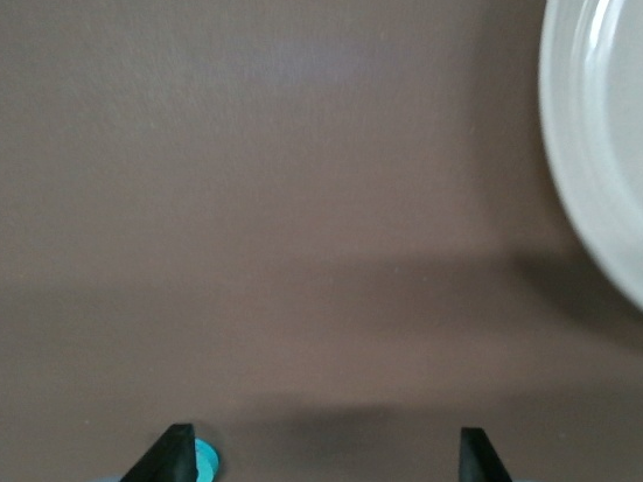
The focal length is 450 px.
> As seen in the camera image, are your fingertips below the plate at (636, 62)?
Yes.
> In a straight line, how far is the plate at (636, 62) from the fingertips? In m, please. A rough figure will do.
About 0.17 m straight-line.
